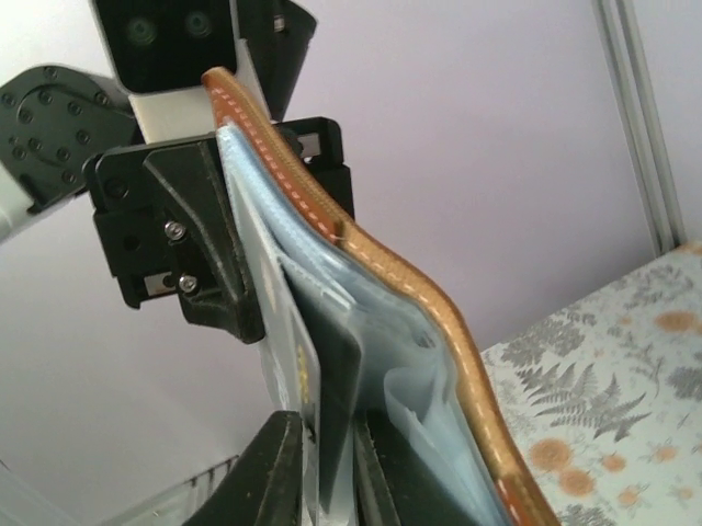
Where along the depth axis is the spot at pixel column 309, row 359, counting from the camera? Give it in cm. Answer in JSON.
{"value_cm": 8.2}

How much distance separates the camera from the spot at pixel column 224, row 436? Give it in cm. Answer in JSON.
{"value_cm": 68.6}

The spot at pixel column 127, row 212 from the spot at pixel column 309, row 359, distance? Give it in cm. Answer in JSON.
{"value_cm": 12.4}

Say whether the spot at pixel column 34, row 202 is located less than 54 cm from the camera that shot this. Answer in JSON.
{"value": true}

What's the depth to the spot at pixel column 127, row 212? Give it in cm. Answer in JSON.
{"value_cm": 17.2}

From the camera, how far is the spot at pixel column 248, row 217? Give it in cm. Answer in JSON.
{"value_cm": 9.7}

